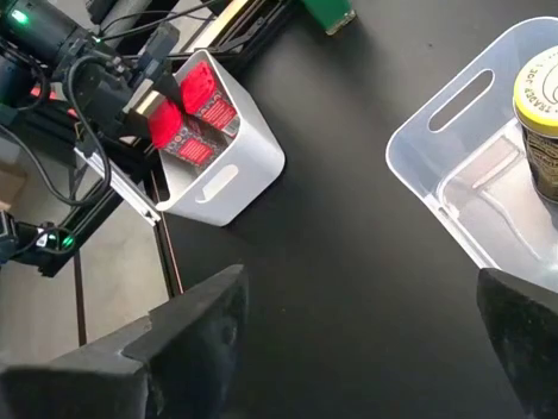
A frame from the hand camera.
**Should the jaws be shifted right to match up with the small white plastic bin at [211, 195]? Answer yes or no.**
no

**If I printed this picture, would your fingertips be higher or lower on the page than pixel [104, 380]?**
higher

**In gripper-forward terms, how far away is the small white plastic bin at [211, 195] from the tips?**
29.5 centimeters

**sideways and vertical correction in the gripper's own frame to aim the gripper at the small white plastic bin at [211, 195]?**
13.6 centimeters left, 6.7 centimeters down

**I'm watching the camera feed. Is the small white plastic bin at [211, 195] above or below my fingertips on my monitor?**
above

